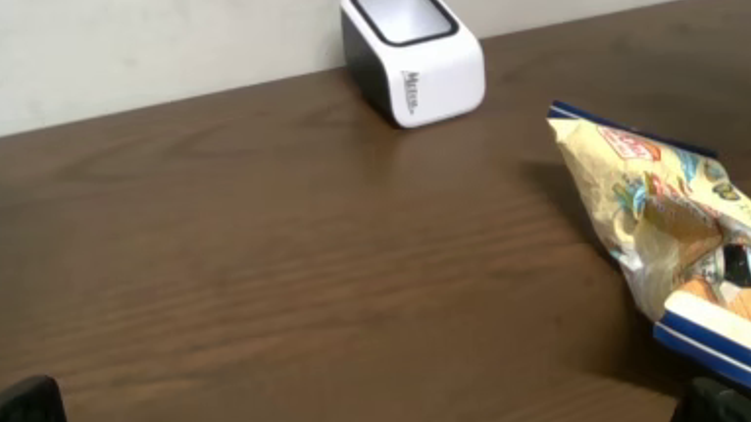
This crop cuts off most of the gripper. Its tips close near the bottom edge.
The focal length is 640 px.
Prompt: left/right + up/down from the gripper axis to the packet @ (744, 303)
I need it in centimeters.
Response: Right 16.0 centimeters / down 8.7 centimeters

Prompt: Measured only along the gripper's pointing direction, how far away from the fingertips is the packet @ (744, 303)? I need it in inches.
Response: Approx. 5.8 inches

